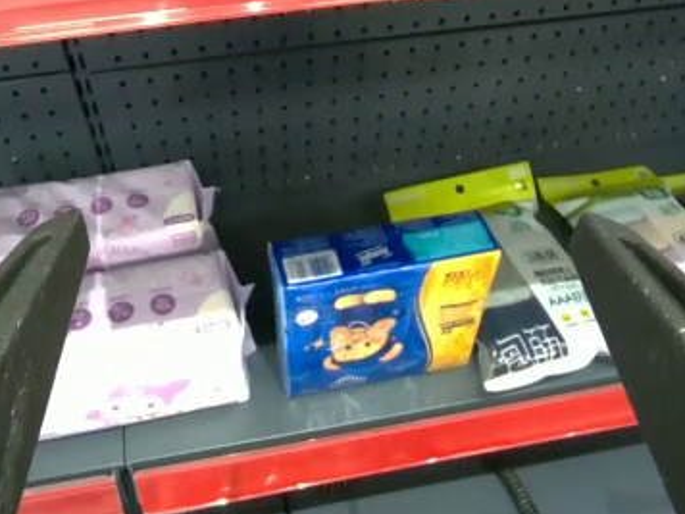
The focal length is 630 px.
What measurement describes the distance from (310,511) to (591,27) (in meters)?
0.684

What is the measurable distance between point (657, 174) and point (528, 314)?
0.314 metres

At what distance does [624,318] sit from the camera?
0.383ft

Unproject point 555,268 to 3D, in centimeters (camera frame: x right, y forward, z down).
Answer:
(19.5, 60.1, 1.1)

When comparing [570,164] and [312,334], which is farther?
[570,164]

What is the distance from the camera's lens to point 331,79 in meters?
0.646

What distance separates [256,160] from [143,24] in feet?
1.603

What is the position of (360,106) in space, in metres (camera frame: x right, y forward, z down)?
(0.019, 0.675, -0.159)

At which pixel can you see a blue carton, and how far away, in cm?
[383,305], 46.7 cm

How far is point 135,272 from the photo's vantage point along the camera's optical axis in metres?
0.504

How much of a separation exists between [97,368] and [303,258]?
0.175 meters

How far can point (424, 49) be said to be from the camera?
25.55 inches

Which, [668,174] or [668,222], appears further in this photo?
[668,174]

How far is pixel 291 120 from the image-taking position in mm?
664

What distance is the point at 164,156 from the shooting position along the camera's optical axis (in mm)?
652

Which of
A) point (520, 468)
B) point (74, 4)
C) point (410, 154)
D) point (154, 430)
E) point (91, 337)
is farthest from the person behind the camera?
point (520, 468)

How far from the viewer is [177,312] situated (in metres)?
0.472

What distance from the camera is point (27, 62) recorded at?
21.78 inches
